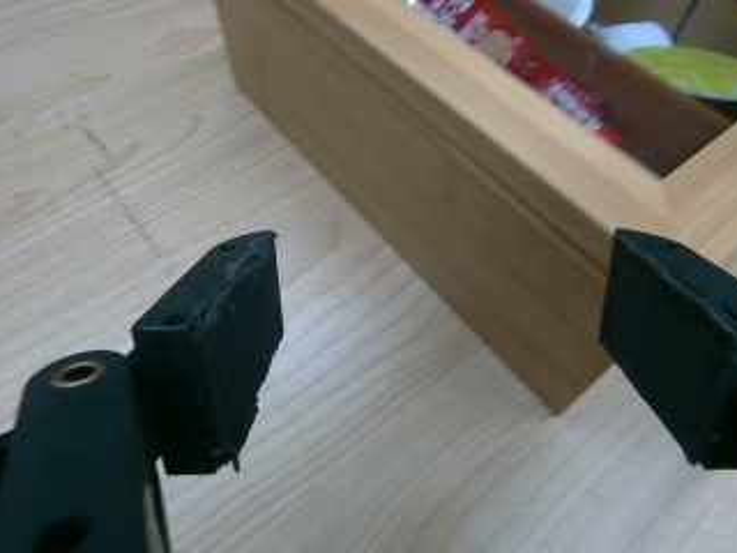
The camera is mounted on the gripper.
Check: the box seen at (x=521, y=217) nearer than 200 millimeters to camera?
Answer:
Yep.
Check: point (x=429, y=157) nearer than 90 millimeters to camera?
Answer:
Nope.
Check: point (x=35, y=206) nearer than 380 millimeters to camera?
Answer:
Yep.
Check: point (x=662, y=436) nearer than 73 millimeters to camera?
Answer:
Nope.
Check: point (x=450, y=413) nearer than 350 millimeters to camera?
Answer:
Yep.
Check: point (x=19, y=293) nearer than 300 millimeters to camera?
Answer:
Yep.
